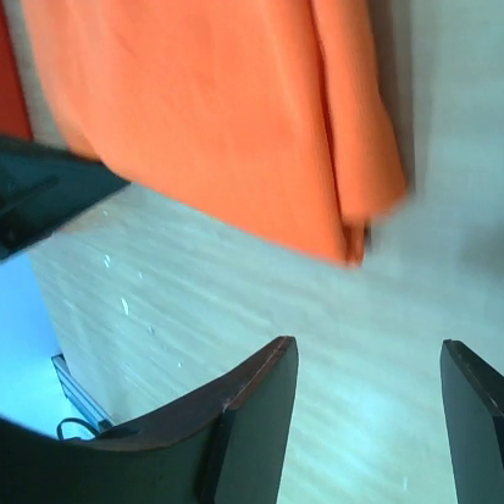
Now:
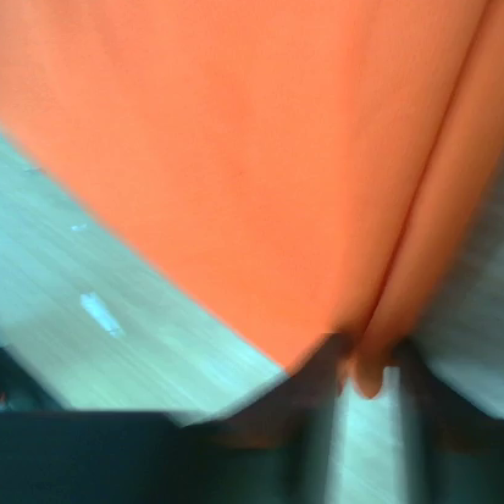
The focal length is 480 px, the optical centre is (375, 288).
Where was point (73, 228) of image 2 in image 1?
[178, 365]
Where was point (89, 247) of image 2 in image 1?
[188, 376]
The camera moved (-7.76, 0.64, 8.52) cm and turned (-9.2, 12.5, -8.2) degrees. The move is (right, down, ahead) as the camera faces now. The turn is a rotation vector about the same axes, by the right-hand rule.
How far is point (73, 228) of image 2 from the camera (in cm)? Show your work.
Match in image 1: (178, 365)
Lens distortion: small
Without the rotation = (178, 365) rotated by (9.2, -12.5, 8.2) degrees = (39, 252)
Parallax in x = 39 - 73 = -34 px
Pixels from centre = 39 - 375 = -336 px
Depth = (focal length · move right - pixels from centre · move ahead) / parallax = (480 · (-7.76) - (-336) · 8.52) / (-34) = (-3724.8 - (-2862.72)) / (-34) = -862.08 / (-34) = 25.4 cm
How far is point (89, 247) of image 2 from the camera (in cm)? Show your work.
Match in image 1: (188, 376)
Lens distortion: small
Without the rotation = (188, 376) rotated by (9.2, -12.5, 8.2) degrees = (51, 265)
Parallax in x = 51 - 89 = -38 px
Pixels from centre = 51 - 375 = -324 px
Depth = (focal length · move right - pixels from centre · move ahead) / parallax = (480 · (-7.76) - (-324) · 8.52) / (-38) = (-3724.8 - (-2760.48)) / (-38) = -964.32 / (-38) = 25.4 cm
